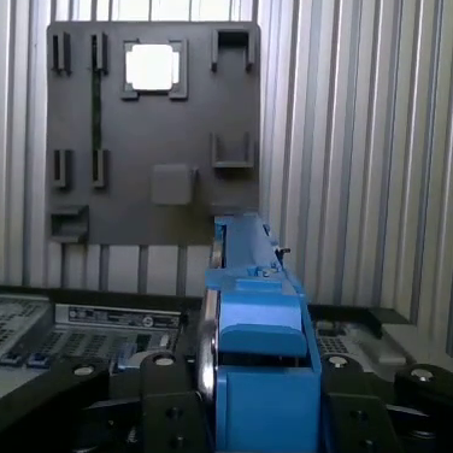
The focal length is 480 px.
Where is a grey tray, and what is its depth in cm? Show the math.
Pixel: (134, 143)
Opposite edges: (153, 22), (153, 243)
Apparent size = 243 − 22 = 221 px
Real size ≈ 21.3 cm
Distance from the camera = focal length × real size ÷ apparent size = 480 × 21.3 ÷ 221 = 46.3 cm
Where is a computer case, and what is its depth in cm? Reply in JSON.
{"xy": [1, 330], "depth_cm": 38.5}
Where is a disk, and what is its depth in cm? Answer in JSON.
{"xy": [259, 374], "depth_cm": 10.5}
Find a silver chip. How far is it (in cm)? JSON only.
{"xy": [151, 68], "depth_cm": 44.2}
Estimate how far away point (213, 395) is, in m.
0.106
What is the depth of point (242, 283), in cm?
12.2
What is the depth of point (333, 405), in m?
0.096
